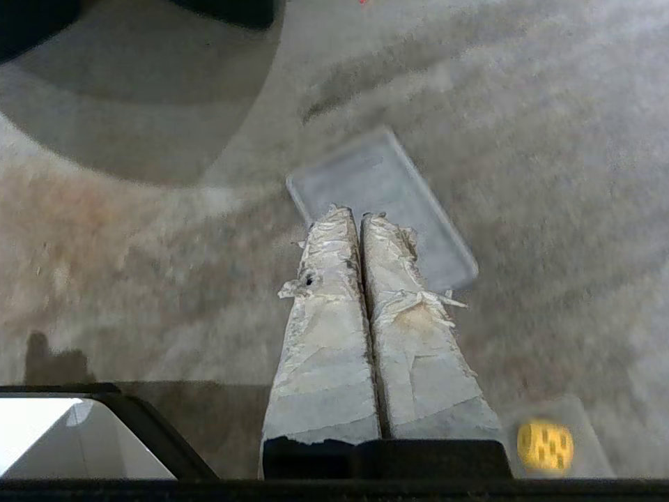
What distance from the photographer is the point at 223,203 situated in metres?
0.701

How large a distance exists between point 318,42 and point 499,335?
56.2 cm

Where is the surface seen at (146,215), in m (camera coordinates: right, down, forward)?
(-0.298, -0.056, 0.699)

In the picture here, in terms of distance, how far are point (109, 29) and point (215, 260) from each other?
0.493m

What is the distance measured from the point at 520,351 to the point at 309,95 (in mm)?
514

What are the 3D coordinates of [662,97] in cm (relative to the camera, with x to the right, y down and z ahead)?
(52.3, -24.4, 73.1)

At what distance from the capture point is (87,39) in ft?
2.612

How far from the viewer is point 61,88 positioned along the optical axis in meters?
0.770

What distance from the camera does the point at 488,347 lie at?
0.632 metres

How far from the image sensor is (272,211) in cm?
69.4

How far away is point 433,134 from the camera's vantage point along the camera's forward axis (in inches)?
28.42

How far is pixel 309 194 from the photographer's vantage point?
699 millimetres

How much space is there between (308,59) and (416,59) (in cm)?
18.3

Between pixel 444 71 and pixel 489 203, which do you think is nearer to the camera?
pixel 489 203

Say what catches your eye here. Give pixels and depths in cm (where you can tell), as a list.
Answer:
- clear box (582, 418)
- flat clear lid (382, 181)
- yellow die (544, 446): 54.9 cm

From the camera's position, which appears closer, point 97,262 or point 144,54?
point 97,262

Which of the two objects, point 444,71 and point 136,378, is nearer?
point 136,378

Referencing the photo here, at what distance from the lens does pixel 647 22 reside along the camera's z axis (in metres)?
0.770
